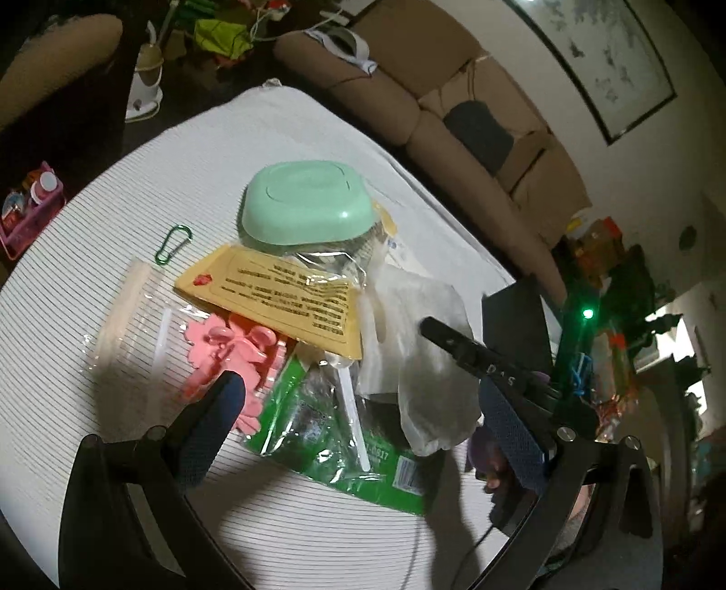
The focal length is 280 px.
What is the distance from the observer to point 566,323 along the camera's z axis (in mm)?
163

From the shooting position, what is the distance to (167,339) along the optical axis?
16.1 cm

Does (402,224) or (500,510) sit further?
(402,224)

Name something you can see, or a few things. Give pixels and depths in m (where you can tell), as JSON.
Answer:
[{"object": "yellow card", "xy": [282, 290], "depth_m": 0.185}, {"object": "green carabiner", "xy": [174, 242], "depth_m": 0.192}, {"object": "sofa", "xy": [408, 91]}, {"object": "green packet", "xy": [344, 445], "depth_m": 0.204}, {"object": "white striped tablecloth", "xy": [113, 218]}, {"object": "mint-green lid", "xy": [304, 204], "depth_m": 0.221}]

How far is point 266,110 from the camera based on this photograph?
13.30 inches

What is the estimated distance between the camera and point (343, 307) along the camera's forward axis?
0.612ft

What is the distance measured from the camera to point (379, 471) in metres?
0.213

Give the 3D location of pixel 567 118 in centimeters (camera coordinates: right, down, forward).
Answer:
(129.3, -109.4, 112.6)

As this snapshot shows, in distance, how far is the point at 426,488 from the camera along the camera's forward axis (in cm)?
23.5

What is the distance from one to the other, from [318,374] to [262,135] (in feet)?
0.997

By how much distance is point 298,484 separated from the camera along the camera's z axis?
172 mm

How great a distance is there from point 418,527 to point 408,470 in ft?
0.233

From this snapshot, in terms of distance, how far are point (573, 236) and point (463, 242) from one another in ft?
6.082

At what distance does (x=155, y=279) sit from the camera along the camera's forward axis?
17.1 cm

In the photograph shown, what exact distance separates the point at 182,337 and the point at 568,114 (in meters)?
2.051

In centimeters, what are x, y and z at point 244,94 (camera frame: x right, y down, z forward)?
(-18.2, -31.1, 33.0)

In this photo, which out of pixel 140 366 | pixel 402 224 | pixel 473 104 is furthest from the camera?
pixel 473 104

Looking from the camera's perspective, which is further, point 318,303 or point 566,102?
point 566,102
